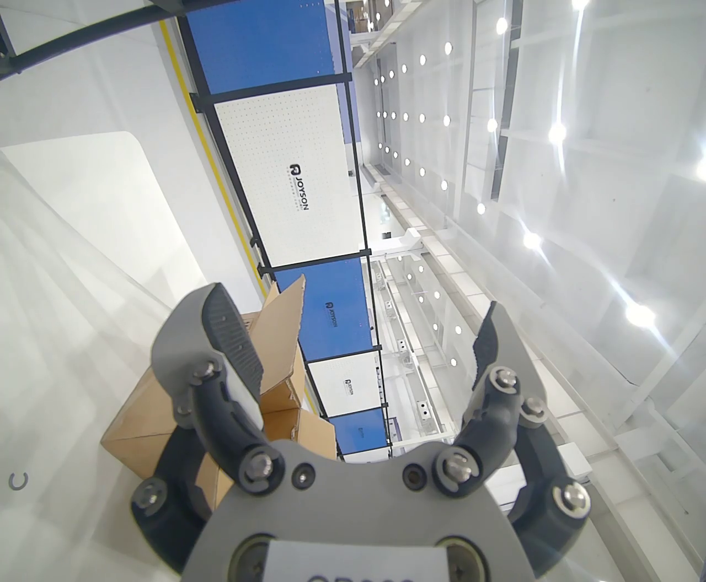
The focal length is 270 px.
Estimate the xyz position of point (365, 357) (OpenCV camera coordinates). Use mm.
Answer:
(93, 955, 3792)

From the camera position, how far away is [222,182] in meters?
2.176

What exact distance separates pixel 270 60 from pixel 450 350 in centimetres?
747.4

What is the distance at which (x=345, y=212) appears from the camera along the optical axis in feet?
8.402

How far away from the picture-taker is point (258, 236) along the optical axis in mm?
2576

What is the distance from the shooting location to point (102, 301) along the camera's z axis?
1.132 feet

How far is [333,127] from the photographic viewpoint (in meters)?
2.143

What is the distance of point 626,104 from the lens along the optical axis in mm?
3003

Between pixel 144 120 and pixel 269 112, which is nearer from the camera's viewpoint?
pixel 144 120

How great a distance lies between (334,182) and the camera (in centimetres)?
239.1

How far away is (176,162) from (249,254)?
107.1cm

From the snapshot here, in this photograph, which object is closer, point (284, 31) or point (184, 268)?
point (184, 268)

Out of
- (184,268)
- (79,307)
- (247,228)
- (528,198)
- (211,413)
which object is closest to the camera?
(211,413)

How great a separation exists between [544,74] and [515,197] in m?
2.089

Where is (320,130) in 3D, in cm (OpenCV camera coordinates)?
(-32.4, -132.4, 214.2)

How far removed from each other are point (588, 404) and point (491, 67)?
6.670 meters

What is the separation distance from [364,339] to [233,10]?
334.5cm

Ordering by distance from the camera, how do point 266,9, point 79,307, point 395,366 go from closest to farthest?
point 79,307, point 266,9, point 395,366

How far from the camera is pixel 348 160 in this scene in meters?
2.304

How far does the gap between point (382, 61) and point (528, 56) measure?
5.315m

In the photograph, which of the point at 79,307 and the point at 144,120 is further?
the point at 144,120

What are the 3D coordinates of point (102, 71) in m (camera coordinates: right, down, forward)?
(-1.149, -0.977, 1.048)

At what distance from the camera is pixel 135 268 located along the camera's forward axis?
1.359 feet
